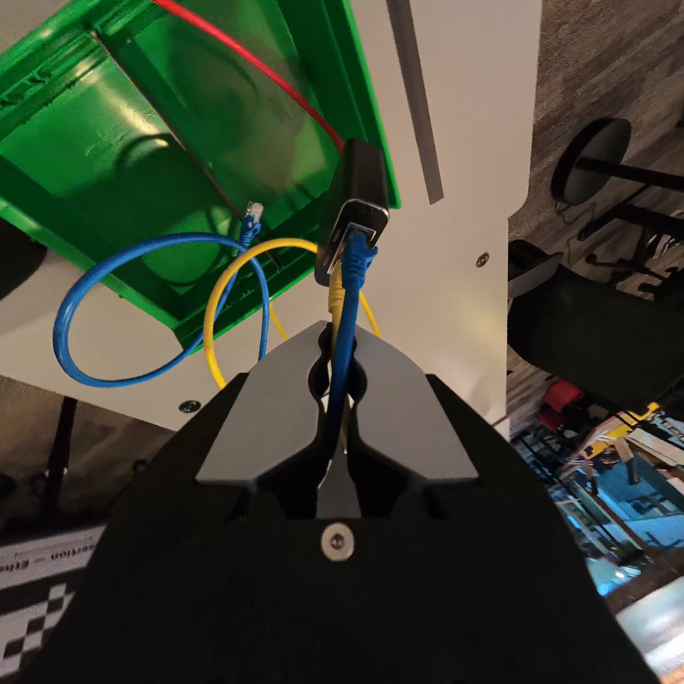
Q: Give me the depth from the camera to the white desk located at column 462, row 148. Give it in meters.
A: 0.396 m
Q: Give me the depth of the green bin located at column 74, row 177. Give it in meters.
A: 0.257 m
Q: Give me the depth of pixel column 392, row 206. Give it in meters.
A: 0.307 m
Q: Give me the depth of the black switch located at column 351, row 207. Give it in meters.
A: 0.119 m
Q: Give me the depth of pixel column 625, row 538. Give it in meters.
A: 4.392 m
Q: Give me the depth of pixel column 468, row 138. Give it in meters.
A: 0.390 m
